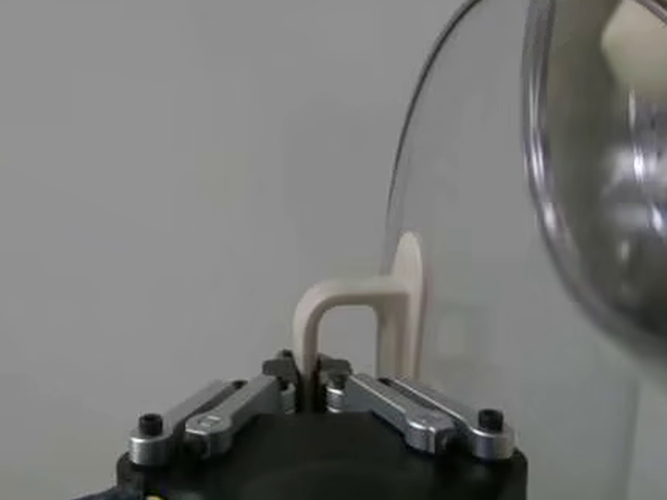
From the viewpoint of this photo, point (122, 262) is 592 mm away.
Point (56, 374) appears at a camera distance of 621 mm.
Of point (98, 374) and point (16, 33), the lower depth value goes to point (16, 33).
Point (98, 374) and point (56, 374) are 56 mm apart.
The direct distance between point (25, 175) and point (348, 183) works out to 378 mm.
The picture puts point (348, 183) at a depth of 576 mm.
